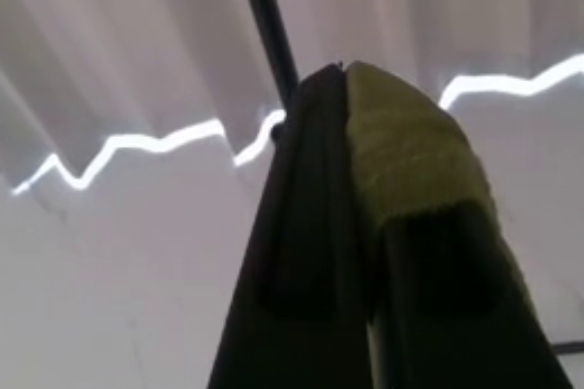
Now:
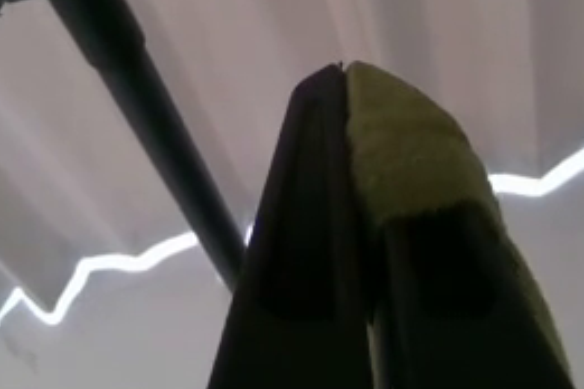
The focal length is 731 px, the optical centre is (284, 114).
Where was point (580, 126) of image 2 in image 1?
[570, 37]
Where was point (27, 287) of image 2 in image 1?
[61, 153]
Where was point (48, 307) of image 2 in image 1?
[77, 173]
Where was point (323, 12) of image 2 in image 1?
out of view
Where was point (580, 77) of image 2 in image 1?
out of view
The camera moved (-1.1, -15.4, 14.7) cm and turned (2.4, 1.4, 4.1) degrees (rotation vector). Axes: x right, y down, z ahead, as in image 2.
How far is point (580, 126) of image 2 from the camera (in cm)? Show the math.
In image 1: (570, 37)
Lens distortion: small
Without the rotation = (570, 37) rotated by (-2.4, -1.4, -4.1) degrees = (543, 49)
Parallax in y = 49 − 126 = -77 px
Pixels from centre = 49 − 114 = -65 px
Depth = (focal length × move down − pixels from centre × move ahead) / parallax = (731 × (-15.4) − (-65) × 14.7) / (-77) = (-11257.4 − (-955.5)) / (-77) = -10301.9 / (-77) = 133.8 cm
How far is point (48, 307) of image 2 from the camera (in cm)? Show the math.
In image 1: (77, 173)
Lens distortion: small
Without the rotation = (77, 173) rotated by (-2.4, -1.4, -4.1) degrees = (62, 220)
Parallax in y = 220 − 307 = -87 px
Pixels from centre = 220 − 114 = 106 px
Depth = (focal length × move down − pixels from centre × move ahead) / parallax = (731 × (-15.4) − 106 × 14.7) / (-87) = (-11257.4 − 1558.2) / (-87) = -12815.6 / (-87) = 147.3 cm
